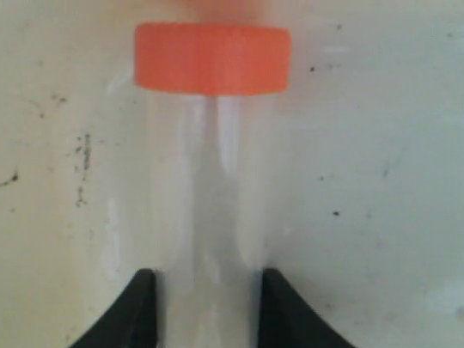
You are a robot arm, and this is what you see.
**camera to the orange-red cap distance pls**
7.9cm

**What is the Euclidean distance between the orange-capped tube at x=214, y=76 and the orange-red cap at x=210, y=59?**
0.3cm

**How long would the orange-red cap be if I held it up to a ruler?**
3.2cm

